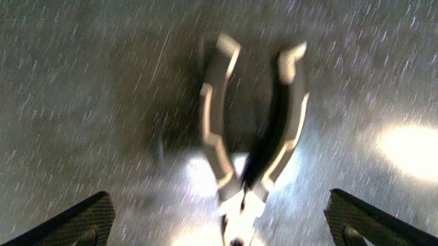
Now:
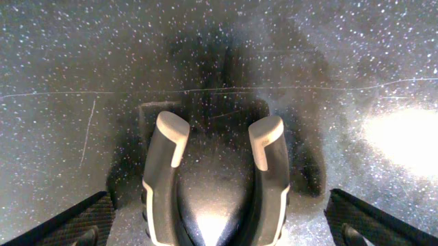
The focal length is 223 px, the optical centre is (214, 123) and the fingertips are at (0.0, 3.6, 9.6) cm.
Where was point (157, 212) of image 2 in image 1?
[213, 106]
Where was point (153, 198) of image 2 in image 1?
[212, 94]
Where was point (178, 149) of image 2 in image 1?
[233, 59]
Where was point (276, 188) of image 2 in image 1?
[300, 91]
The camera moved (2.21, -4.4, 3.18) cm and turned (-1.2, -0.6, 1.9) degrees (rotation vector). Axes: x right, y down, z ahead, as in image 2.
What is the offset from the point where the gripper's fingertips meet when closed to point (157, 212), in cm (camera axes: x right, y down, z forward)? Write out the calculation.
In image 1: (213, 106)
Lens distortion: small
Without the rotation = (213, 106) rotated by (1.2, 0.6, -1.9) degrees = (215, 101)
Disparity in y = 101 - 212 = -111 px
Pixels from centre = 101 - 123 = -22 px
Depth = (focal length × move down - pixels from centre × move ahead) / disparity = (223 × (-4.4) - (-22) × 3.18) / (-111) = (-981.2 - (-69.96)) / (-111) = -911.24 / (-111) = 8.2 cm
Right of the camera = (x - centre x) × depth / focal length = (157 - 214) × 8.2 / 223 = -2.1 cm
Down from the camera = (y - centre y) × depth / focal length = (212 - 123) × 8.2 / 223 = 3.3 cm
From the fingertips = (right, down, depth) - fingertips = (-2.1, 3.3, 8.2) - (0.0, 3.6, 9.6) = (-2.1, -0.3, -1.4) cm
Between the fingers? maybe
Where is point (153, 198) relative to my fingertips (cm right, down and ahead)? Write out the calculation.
In image 1: (212, 94)
Lens distortion: small
Without the rotation = (212, 94) rotated by (1.2, 0.6, -1.9) degrees = (213, 89)
Disparity in y = 89 - 198 = -109 px
Pixels from centre = 89 - 123 = -34 px
Depth = (focal length × move down - pixels from centre × move ahead) / disparity = (223 × (-4.4) - (-34) × 3.18) / (-109) = (-981.2 - (-108.12)) / (-109) = -873.08 / (-109) = 8.0 cm
Right of the camera = (x - centre x) × depth / focal length = (153 - 214) × 8.0 / 223 = -2.2 cm
Down from the camera = (y - centre y) × depth / focal length = (198 - 123) × 8.0 / 223 = 2.7 cm
From the fingertips = (right, down, depth) - fingertips = (-2.2, 2.7, 8.0) - (0.0, 3.6, 9.6) = (-2.2, -0.9, -1.6) cm
Between the fingers? maybe
